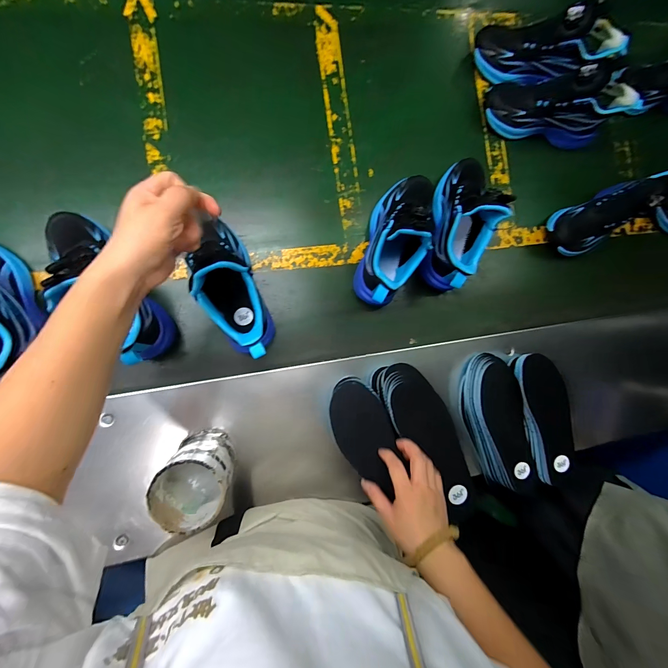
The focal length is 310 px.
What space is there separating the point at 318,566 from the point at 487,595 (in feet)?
0.63

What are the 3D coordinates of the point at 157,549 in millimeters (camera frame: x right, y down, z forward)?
(-258, 315, 455)

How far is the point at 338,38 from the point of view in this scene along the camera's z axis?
54.3 centimetres

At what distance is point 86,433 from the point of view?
0.825ft

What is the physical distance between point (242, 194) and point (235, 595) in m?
0.51

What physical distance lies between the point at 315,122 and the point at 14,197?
0.47 meters

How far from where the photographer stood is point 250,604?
0.657 ft

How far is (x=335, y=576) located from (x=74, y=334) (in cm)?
26.6

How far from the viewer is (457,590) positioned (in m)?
0.31

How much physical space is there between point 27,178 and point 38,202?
0.128ft

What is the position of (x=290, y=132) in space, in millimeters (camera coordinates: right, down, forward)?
(-74, -344, 532)

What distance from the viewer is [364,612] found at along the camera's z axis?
0.690ft

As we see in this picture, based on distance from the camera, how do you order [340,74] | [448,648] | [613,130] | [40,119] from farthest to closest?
[613,130]
[340,74]
[40,119]
[448,648]

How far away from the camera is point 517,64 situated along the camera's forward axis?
555 millimetres

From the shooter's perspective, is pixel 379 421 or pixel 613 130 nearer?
pixel 379 421

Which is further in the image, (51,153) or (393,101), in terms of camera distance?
(393,101)

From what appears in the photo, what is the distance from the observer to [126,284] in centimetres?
25.4

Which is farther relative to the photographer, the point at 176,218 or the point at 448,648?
the point at 176,218

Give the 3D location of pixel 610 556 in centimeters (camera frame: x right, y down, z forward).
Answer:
(46.3, 37.3, 52.3)

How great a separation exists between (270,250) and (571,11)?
1.962 feet

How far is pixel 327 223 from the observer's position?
536mm

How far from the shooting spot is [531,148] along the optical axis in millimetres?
691

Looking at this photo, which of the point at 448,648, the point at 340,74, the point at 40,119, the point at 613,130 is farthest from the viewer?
the point at 613,130
